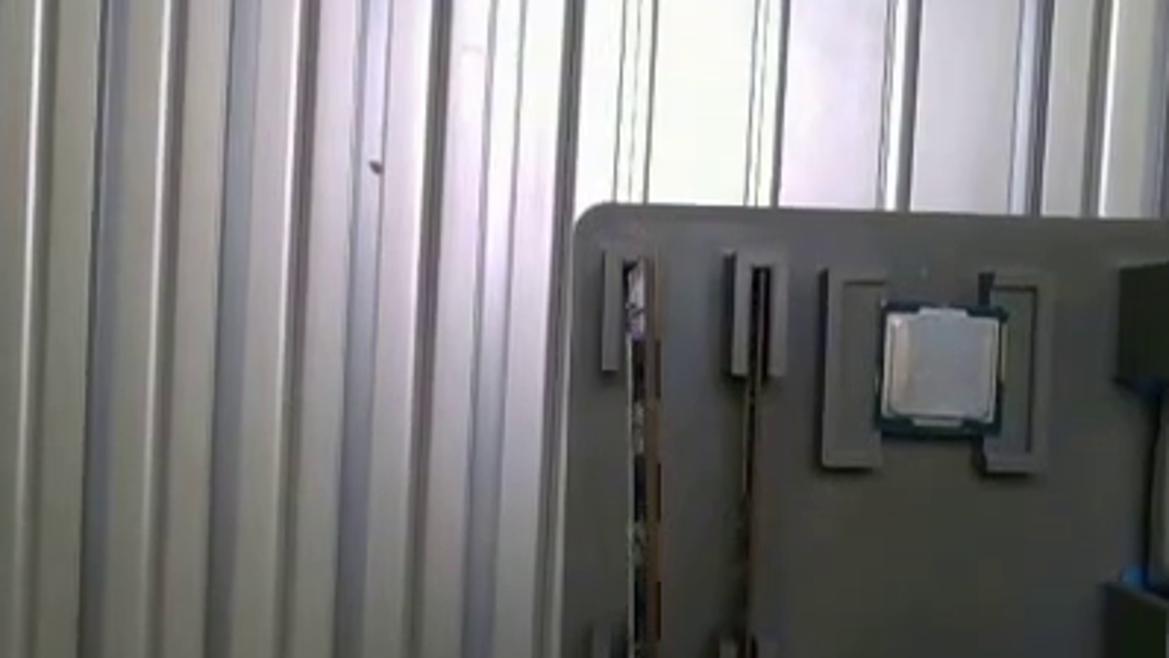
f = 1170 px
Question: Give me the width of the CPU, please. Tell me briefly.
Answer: My estimate is 3.3 centimetres.

